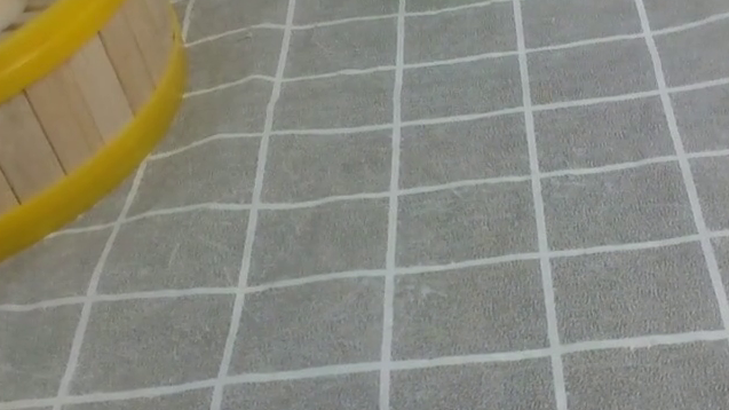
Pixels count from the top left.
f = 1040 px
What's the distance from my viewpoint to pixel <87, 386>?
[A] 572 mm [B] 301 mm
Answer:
[B] 301 mm
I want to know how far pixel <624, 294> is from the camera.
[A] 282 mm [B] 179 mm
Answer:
[A] 282 mm
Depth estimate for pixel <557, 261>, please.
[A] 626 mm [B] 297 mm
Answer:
[B] 297 mm
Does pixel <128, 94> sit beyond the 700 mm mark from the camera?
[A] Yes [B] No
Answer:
[B] No
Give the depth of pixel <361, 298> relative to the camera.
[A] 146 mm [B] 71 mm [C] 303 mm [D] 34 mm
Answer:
[C] 303 mm
